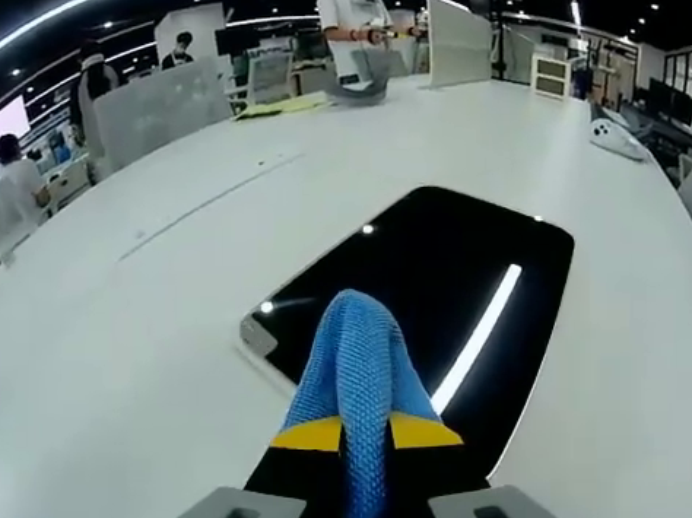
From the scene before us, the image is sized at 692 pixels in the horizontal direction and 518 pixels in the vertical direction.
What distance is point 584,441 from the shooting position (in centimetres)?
9.5

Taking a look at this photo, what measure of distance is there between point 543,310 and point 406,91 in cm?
96.8

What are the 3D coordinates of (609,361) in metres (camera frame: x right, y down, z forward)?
(0.156, 0.057, 0.125)

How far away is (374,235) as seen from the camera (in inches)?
9.30

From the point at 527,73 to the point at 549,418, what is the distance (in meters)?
2.246

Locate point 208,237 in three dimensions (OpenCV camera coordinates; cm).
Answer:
(-13.5, -2.3, 28.0)

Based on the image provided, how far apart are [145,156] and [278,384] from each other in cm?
87.9

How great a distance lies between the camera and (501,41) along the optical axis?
1489 millimetres

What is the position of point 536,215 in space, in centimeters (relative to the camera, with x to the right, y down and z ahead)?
(18.0, -4.5, 25.0)

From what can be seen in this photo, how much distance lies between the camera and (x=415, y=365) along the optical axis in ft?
0.474

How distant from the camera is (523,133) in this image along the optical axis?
474 mm

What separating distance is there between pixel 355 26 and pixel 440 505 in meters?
1.781

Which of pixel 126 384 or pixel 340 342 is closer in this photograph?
pixel 340 342

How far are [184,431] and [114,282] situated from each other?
0.200 meters

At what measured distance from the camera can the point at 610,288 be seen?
0.167m

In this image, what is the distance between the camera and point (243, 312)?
0.638 feet

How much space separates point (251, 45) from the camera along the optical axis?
125.81 inches

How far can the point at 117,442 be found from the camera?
0.119 meters

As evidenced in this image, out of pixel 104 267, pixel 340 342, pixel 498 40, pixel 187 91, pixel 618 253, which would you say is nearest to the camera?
pixel 340 342

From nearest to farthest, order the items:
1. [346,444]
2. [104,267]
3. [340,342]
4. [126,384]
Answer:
[346,444], [340,342], [126,384], [104,267]

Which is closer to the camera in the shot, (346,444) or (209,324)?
(346,444)

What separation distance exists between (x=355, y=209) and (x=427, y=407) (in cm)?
20.0

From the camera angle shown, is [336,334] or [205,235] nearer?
[336,334]
